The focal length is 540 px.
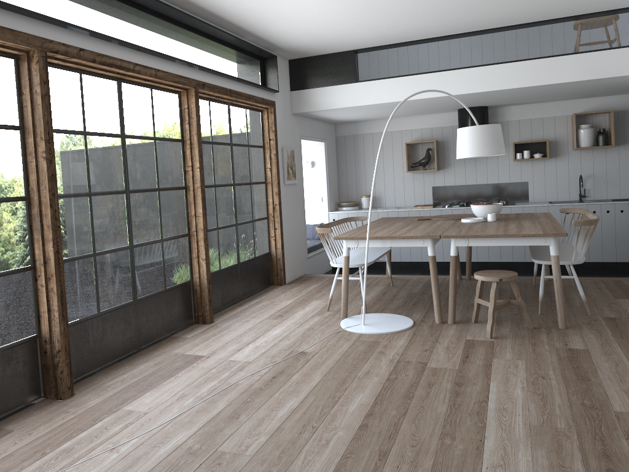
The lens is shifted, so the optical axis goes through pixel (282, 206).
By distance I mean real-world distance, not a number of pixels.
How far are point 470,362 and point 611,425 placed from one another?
3.41 feet

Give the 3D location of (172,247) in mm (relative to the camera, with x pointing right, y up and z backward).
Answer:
(-970, -356, -4781)

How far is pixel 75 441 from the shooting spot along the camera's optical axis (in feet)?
9.24

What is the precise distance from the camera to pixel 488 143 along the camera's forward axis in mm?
4996

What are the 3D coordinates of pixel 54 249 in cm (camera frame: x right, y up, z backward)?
(-141, -27, -336)

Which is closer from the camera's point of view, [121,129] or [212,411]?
[212,411]

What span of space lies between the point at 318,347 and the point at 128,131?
2239mm

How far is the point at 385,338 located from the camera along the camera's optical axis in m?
4.26

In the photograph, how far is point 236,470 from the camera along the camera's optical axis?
2.44 m

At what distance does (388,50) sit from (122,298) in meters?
4.40

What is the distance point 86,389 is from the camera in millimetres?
3555

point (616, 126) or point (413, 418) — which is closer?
point (413, 418)

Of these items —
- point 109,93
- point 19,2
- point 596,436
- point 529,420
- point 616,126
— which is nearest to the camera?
point 596,436

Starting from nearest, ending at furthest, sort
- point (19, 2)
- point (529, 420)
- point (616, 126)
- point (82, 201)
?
point (529, 420) → point (19, 2) → point (82, 201) → point (616, 126)

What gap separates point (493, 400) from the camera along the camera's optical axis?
9.85 feet

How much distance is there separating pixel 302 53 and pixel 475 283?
343 cm

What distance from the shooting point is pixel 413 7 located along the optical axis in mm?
5165

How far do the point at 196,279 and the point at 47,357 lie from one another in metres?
1.78

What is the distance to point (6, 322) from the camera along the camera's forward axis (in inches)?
126

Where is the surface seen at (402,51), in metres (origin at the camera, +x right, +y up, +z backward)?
(1.44, 1.88, -6.58)

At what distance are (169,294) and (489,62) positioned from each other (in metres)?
4.38

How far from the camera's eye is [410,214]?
26.0 feet

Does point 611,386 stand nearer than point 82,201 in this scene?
Yes
